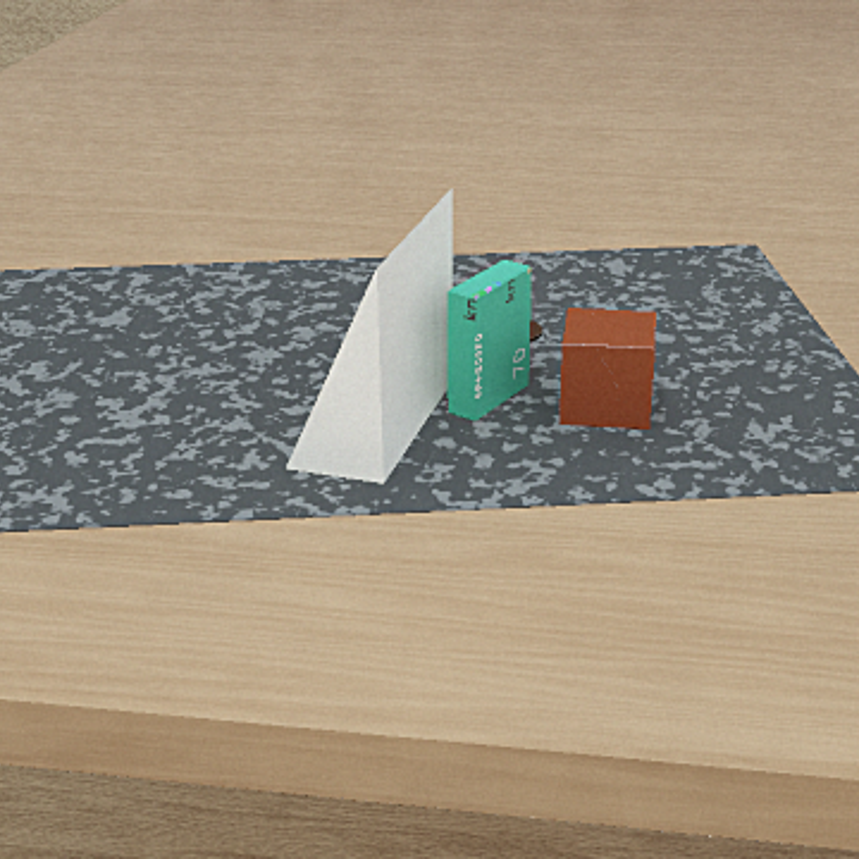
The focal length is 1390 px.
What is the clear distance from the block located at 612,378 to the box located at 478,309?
about 0.6 inches

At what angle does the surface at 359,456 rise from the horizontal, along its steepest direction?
about 90 deg

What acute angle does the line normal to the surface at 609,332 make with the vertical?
about 0 deg

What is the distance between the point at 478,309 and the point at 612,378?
about 2.3 inches

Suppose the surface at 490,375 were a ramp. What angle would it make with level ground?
about 90 deg

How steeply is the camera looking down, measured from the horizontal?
about 28 deg

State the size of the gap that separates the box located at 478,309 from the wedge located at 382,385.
about 0.3 inches

